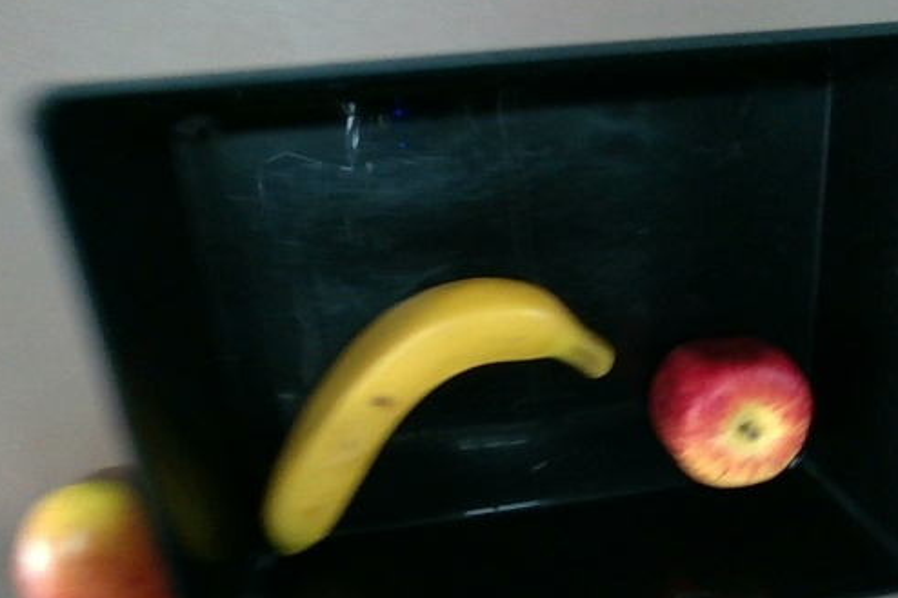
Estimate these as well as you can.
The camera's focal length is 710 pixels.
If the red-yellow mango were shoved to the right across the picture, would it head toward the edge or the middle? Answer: The middle.
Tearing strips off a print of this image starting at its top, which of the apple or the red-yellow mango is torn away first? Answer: The apple.
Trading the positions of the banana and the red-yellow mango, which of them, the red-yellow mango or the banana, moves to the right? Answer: The red-yellow mango.
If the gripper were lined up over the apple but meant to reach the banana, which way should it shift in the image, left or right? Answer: Left.
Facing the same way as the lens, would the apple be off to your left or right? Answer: Right.
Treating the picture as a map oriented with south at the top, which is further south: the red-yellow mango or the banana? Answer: The banana.
